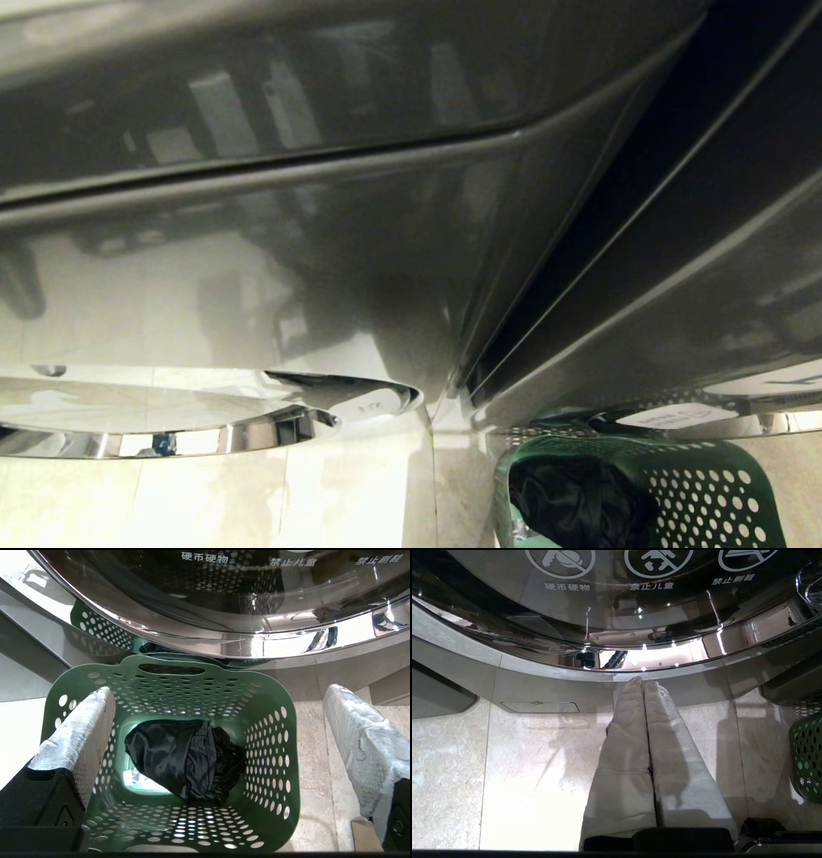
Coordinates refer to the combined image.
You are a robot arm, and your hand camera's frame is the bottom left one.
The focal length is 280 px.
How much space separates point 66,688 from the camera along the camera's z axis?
44.3cm

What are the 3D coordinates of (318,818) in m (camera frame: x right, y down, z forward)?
(0.269, 0.269, 0.667)

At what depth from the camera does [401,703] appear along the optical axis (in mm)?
698

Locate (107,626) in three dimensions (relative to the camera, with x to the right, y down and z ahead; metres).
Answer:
(-0.114, -0.090, 0.320)

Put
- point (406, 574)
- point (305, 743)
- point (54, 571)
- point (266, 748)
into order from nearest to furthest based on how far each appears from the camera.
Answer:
point (54, 571) → point (406, 574) → point (266, 748) → point (305, 743)

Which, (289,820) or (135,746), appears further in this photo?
(135,746)

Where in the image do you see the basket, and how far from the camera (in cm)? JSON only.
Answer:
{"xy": [187, 751], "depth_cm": 59.3}

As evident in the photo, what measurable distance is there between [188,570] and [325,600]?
150mm

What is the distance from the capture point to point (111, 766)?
0.634 metres

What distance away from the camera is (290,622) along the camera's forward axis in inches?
13.12

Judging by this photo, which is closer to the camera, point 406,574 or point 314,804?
point 406,574

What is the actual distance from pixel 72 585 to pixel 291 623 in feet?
0.788

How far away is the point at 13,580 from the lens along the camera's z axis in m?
0.247

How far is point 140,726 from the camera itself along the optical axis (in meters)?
0.655

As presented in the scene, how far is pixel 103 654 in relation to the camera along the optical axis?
0.404m

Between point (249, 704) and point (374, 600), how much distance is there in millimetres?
292

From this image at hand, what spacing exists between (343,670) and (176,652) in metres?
0.311

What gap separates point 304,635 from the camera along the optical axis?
35.6cm
